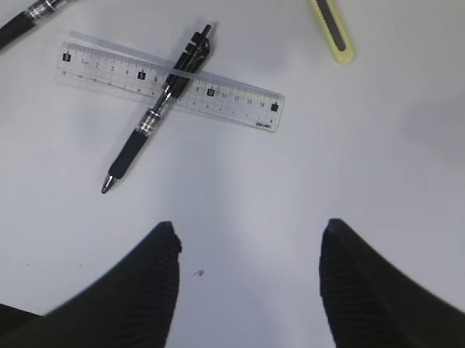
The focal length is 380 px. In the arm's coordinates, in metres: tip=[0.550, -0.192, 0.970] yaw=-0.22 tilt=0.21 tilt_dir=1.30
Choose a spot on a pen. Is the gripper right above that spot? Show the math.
Pen: pixel (21, 26)
Going straight down, the gripper lands at: (240, 134)
Offset right in the image: about -0.153 m
Offset up in the image: about 0.079 m
Image right, in the arm's axes = (cos(yaw), sin(yaw)) = (cos(-0.22), sin(-0.22)) = (0.976, -0.218)
Image up, in the arm's axes = (-sin(yaw), cos(yaw)) = (0.218, 0.976)
Move = offset right * image right + offset up * image up = -0.153 * (0.976, -0.218) + 0.079 * (0.218, 0.976) = (-0.132, 0.110) m
Target = tip + move = (0.550, -0.192) + (-0.132, 0.110) = (0.418, -0.082) m
Length of the move = sqrt((-0.132)^2 + 0.110^2) = 0.172 m
Lined up (within 0.02 m)? 0.172 >= 0.02, so no
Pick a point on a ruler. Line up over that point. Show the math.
Ruler: pixel (87, 68)
Going straight down, the gripper lands at: (240, 134)
Offset right in the image: about -0.105 m
Offset up in the image: about 0.050 m
Image right, in the arm's axes = (cos(yaw), sin(yaw)) = (cos(-0.22), sin(-0.22)) = (0.976, -0.218)
Image up, in the arm's axes = (-sin(yaw), cos(yaw)) = (0.218, 0.976)
Move = offset right * image right + offset up * image up = -0.105 * (0.976, -0.218) + 0.050 * (0.218, 0.976) = (-0.092, 0.072) m
Target = tip + move = (0.550, -0.192) + (-0.092, 0.072) = (0.458, -0.120) m
Length of the move = sqrt((-0.092)^2 + 0.072^2) = 0.117 m
Already lined up (within 0.02 m)? 0.117 >= 0.02, so no
